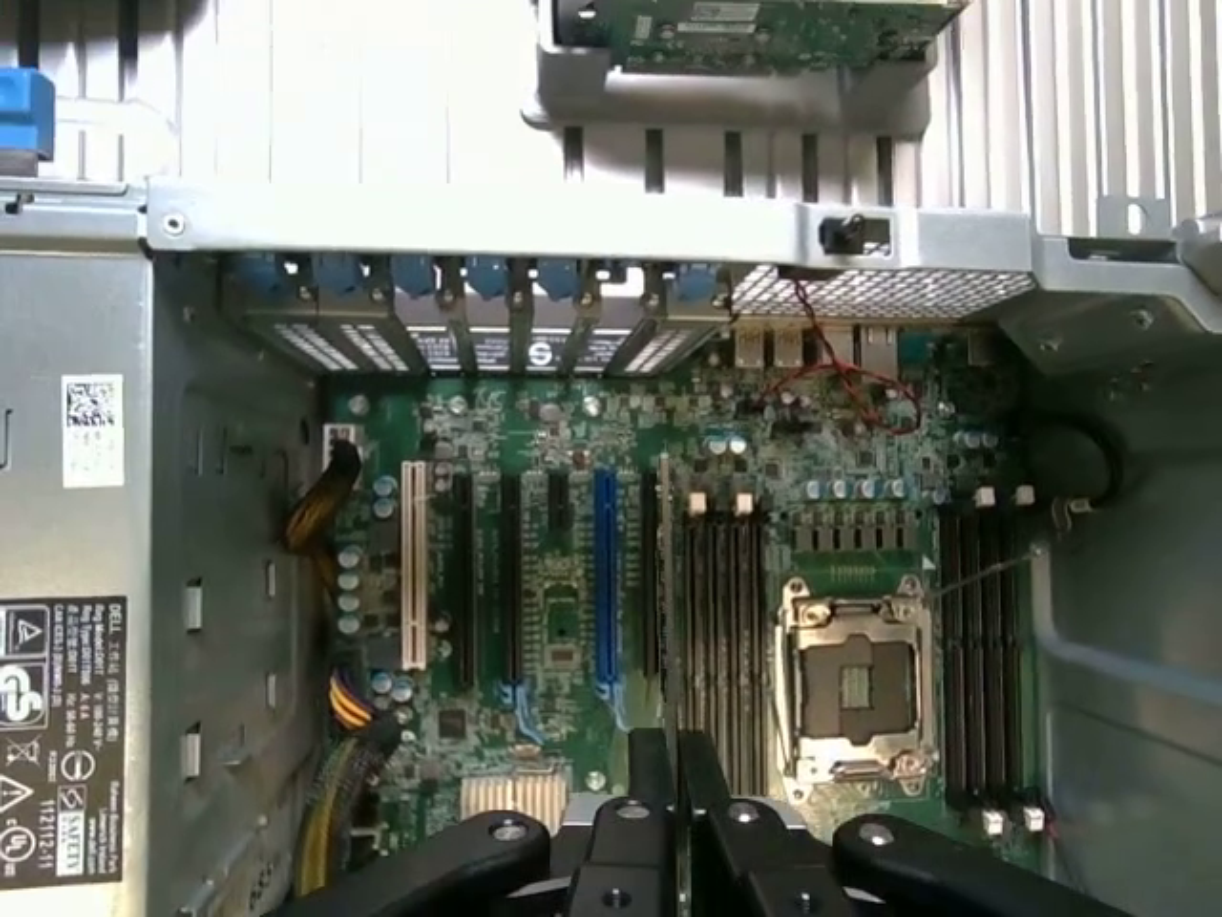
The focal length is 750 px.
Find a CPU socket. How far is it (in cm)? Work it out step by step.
Location: (854, 658)
Edges: (850, 600), (856, 778)
Size in pixels = √((856 - 850)² + (778 - 600)²) = 178 px
True size ≈ 8.1 cm
Distance = focal length × true size / size in pixels = 750 × 8.1 / 178 = 34.1 cm
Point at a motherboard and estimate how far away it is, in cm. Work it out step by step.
Location: (745, 545)
Edges: (333, 613), (1020, 589)
Size in pixels = √((1020 - 333)² + (613 - 589)²) = 687 px
True size ≈ 31.6 cm
Distance = focal length × true size / size in pixels = 750 × 31.6 / 687 = 34.5 cm
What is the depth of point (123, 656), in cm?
17.0
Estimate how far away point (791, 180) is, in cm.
37.4
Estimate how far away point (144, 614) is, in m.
0.173
